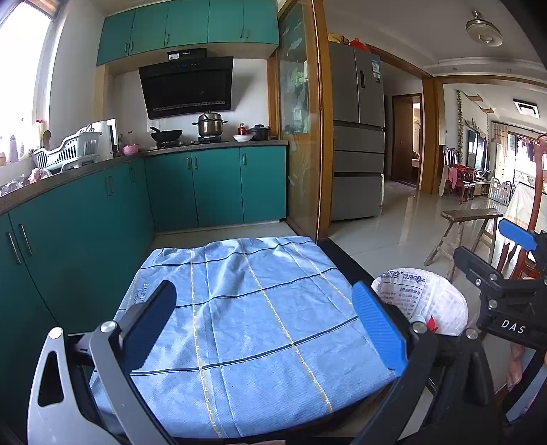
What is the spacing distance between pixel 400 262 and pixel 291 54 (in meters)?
1.92

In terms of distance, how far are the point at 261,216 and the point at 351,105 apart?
4.549 ft

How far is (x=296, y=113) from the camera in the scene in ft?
5.42

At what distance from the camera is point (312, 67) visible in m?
1.23

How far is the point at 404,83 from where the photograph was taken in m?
3.30

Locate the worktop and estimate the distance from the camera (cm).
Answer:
(237,312), 40.2 cm

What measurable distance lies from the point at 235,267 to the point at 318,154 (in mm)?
1118

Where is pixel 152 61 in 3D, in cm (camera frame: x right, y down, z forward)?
(-123.1, -168.0, 150.5)

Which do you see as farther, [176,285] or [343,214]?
[343,214]

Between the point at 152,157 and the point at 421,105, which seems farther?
the point at 421,105

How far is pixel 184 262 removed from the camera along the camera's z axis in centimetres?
55.9

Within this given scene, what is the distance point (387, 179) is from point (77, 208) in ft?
17.56

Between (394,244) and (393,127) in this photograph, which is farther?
(393,127)

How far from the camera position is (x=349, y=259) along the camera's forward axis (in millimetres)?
1471

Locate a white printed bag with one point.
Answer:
[444,305]

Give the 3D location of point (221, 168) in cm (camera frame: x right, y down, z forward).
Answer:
(-44.8, -47.2, 179.9)

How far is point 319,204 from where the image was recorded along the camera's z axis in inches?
58.82

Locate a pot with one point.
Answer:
(210, 124)

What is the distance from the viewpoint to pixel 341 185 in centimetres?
198.5

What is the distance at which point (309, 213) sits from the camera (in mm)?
1658
